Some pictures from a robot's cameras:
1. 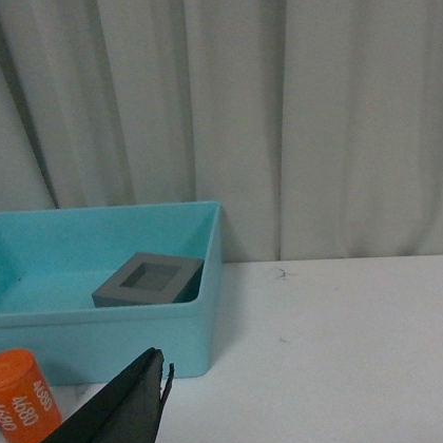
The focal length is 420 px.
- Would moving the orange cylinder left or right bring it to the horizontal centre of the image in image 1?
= right
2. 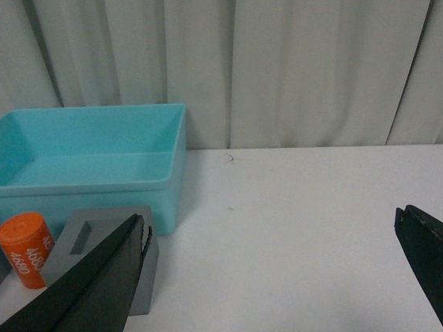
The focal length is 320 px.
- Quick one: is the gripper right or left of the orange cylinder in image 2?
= right
